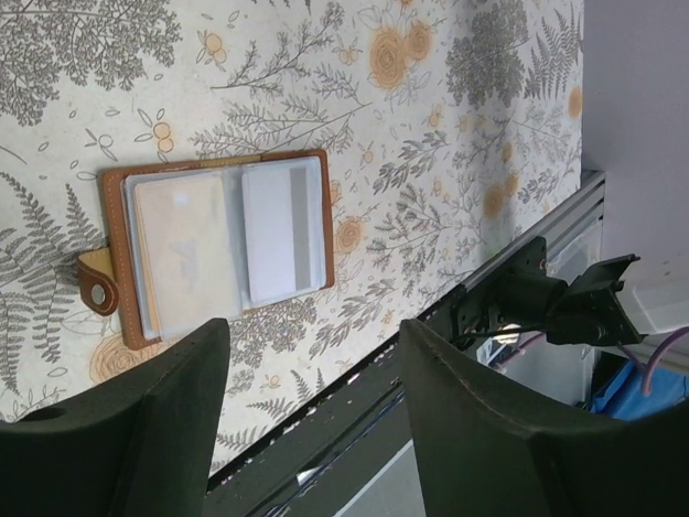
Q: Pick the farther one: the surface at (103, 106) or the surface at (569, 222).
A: surface at (569, 222)
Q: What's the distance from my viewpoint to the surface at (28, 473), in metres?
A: 0.05
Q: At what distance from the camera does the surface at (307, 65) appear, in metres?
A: 0.32
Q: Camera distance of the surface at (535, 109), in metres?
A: 0.56
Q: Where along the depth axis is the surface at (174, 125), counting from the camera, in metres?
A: 0.27
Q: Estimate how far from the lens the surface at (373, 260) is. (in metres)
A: 0.41
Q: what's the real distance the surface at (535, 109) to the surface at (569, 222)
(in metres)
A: 0.20
